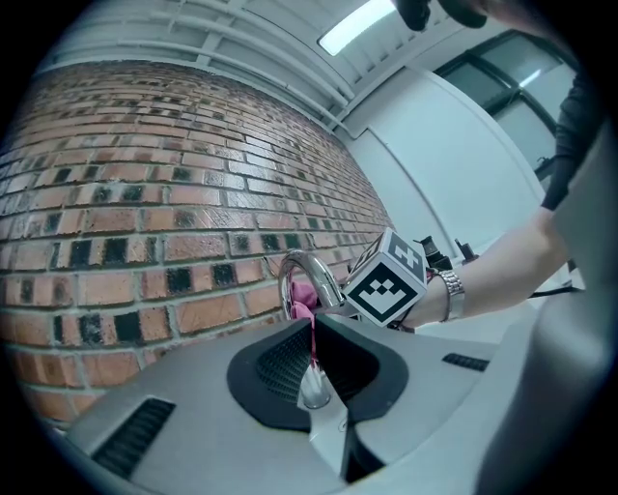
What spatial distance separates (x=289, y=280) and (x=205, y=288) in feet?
0.50

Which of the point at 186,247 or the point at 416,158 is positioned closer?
the point at 186,247

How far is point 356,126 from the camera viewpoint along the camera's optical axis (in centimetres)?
148.8

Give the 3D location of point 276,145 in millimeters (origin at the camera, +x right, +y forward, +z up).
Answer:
(-152, 560, 438)

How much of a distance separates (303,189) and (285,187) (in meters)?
0.09

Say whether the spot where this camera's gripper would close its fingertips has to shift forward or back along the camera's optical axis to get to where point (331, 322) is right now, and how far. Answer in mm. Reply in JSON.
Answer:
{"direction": "back", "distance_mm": 19}

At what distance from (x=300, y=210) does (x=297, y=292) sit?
0.31 meters

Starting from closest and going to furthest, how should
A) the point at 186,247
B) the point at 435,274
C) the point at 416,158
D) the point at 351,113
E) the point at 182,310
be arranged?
the point at 435,274
the point at 182,310
the point at 186,247
the point at 416,158
the point at 351,113

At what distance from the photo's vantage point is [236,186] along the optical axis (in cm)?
34.2

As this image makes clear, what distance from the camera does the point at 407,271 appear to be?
120 millimetres

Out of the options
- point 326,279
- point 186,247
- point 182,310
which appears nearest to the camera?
point 326,279

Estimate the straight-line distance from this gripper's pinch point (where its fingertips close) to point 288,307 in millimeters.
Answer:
129

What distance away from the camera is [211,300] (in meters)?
0.21

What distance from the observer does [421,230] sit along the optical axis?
112.8cm

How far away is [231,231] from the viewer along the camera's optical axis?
29.0 cm

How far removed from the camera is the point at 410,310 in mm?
147

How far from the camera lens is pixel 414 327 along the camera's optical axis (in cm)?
16.1

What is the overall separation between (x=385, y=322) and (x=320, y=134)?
56.59 inches

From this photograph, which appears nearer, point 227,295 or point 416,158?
point 227,295

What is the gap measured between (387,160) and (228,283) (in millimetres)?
1720

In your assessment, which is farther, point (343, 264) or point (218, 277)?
point (343, 264)

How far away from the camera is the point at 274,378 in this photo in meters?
0.06

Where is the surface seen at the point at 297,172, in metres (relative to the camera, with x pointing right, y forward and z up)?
(-0.055, 0.569, 0.302)

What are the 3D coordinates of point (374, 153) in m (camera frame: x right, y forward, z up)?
(0.705, 1.394, 1.023)

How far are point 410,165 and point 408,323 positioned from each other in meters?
1.55

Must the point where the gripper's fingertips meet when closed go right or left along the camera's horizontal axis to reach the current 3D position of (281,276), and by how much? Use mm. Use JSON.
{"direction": "left", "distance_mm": 53}

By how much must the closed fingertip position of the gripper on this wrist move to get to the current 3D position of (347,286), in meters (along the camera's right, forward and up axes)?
(0.029, 0.035, 0.010)
